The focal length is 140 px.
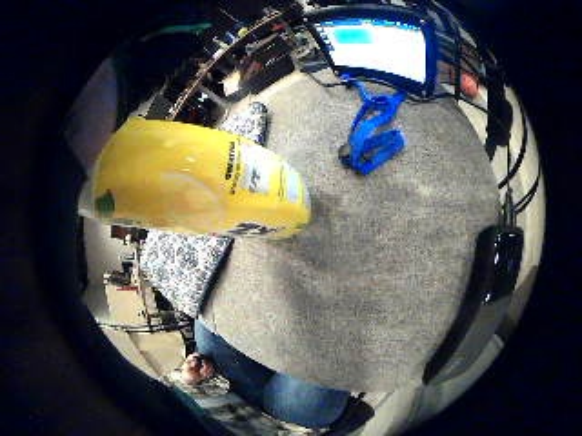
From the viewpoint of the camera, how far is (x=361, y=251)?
0.098 m

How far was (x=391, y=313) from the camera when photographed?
0.074 metres

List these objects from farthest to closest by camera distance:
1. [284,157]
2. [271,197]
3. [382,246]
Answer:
[284,157] → [382,246] → [271,197]

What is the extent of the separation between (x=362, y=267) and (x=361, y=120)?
0.133 m

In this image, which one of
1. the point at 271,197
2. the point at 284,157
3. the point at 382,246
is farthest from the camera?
the point at 284,157

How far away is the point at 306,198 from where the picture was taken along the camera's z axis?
0.090 meters

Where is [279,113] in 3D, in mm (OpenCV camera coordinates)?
(-24, -146, 179)

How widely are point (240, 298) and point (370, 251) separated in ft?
0.535

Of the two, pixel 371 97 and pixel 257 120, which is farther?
pixel 257 120

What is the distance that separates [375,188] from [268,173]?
87 millimetres

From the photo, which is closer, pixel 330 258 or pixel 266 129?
pixel 330 258

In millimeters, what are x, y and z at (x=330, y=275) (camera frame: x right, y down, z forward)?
(29, 55, 106)

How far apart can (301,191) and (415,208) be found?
87 millimetres

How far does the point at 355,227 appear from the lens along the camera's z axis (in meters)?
0.104

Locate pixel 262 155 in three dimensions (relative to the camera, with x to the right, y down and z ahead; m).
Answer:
(-0.015, -0.026, 0.061)

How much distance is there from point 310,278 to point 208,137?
12.4cm

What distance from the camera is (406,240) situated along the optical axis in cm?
8.2

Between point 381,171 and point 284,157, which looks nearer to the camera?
point 381,171

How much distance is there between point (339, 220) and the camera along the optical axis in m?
0.112

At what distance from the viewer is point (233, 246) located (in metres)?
0.172

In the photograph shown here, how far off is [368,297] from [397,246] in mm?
45

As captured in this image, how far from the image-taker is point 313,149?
138 mm

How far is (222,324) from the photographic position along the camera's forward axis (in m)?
0.164
